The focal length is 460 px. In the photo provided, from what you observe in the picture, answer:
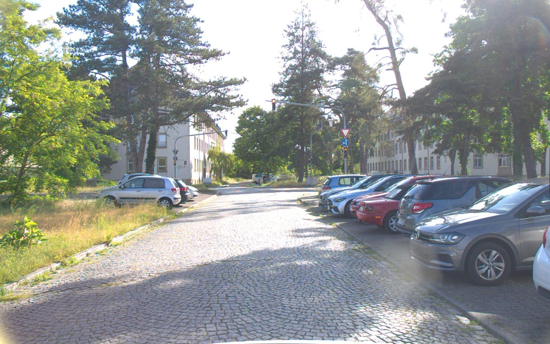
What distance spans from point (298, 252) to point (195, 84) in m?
37.9

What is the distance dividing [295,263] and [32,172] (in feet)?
53.9

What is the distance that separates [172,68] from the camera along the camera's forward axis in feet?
142

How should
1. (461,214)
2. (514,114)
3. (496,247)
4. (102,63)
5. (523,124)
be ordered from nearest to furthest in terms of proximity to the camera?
(496,247)
(461,214)
(514,114)
(523,124)
(102,63)

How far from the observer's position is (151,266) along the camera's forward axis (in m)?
8.06

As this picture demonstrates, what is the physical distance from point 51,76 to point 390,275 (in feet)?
57.4

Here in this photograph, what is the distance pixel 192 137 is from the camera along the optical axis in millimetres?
71838

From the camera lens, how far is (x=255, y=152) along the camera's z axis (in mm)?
77832

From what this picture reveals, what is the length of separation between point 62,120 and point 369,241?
46.1ft

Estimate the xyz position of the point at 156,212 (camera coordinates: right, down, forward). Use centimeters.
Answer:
(-446, 151, 1673)

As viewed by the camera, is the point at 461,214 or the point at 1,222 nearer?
the point at 461,214

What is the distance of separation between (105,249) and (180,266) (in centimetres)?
364

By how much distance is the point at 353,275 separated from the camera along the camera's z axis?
23.7 feet

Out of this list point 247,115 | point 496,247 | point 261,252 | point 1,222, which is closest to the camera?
point 496,247

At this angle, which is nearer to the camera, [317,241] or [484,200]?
[484,200]

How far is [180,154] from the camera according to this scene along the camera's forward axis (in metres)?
69.7

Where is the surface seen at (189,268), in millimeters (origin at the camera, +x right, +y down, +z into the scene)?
(-1526, 1588, 7804)

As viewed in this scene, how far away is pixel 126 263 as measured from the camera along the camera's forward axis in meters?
8.49

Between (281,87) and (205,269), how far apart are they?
196 ft

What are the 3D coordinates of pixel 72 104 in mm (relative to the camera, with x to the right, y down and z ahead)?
(-8330, -2478, 18576)

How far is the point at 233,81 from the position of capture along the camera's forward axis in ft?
138

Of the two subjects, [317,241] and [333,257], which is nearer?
[333,257]

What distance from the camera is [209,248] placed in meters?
10.0
